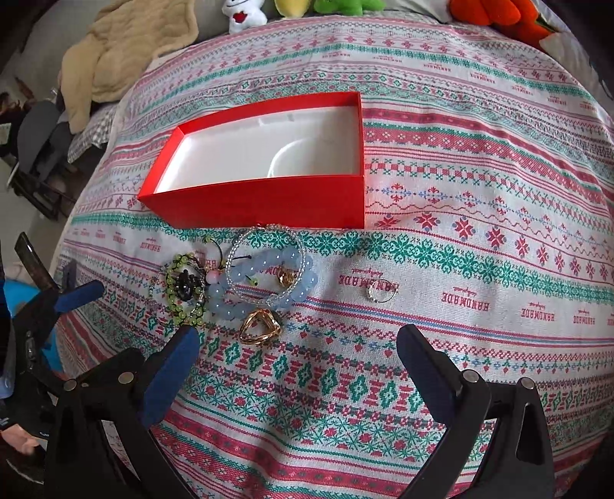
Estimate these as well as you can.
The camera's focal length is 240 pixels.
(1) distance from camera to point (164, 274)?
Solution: Approximately 19.7 cm
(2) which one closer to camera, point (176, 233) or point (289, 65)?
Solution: Point (176, 233)
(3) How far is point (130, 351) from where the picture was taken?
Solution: Approximately 11.7 cm
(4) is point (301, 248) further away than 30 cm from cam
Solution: No
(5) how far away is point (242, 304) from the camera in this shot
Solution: Approximately 16.6 cm
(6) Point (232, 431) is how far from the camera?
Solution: Approximately 12.6 cm
